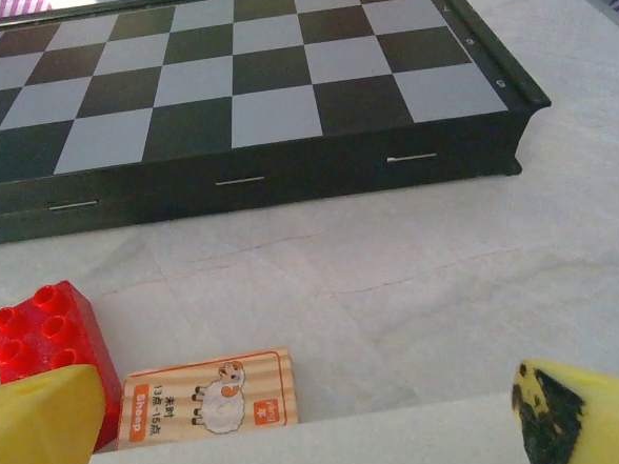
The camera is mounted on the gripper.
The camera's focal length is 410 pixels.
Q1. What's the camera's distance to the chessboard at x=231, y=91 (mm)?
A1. Looks like 205 mm.

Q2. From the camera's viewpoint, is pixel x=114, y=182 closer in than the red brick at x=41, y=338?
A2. no

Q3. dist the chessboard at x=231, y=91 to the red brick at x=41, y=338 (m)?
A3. Roughly 0.137 m.

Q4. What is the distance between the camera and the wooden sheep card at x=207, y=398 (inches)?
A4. Approximately 5.4 in.

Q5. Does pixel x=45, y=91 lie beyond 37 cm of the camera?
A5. no

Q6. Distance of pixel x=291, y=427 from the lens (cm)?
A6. Approximately 11.4 cm.

